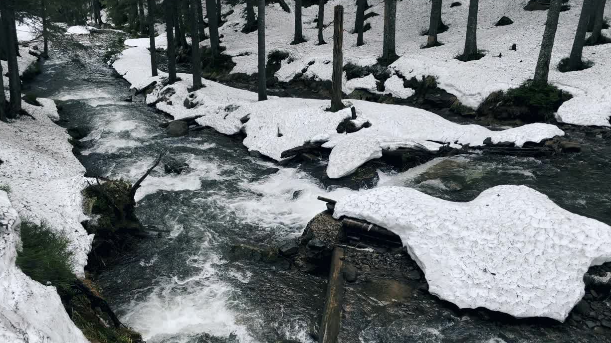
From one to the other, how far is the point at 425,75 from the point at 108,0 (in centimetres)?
2729

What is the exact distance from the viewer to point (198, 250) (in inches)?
349

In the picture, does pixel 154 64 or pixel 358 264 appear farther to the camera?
pixel 154 64

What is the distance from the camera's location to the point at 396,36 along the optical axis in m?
28.1

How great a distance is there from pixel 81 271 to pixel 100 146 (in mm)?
10387

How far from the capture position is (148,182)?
12469mm

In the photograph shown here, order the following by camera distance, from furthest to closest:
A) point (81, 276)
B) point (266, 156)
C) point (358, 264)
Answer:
point (266, 156)
point (358, 264)
point (81, 276)

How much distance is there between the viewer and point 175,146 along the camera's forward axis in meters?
16.0

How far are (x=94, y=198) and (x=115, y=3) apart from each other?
28.9m

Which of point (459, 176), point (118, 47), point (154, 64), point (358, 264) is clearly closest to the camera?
point (358, 264)

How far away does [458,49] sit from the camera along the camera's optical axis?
22.5 m

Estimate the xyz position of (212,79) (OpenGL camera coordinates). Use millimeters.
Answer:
(-6684, 6578, -28035)

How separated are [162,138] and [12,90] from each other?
578 centimetres

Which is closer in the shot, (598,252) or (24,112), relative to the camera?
(598,252)

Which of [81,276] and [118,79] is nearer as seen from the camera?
[81,276]

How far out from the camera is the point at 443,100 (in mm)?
18501

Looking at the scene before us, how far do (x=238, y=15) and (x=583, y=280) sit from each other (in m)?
38.7

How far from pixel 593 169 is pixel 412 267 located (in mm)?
7736

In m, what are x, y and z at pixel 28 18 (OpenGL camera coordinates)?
(-10.04, 5.56, -14.18)

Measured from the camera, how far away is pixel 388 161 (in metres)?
13.1

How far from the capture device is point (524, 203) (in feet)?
25.4

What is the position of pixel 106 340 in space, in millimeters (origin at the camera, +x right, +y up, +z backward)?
(-2608, -2228, -5137)

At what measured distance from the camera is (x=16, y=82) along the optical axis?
50.8ft
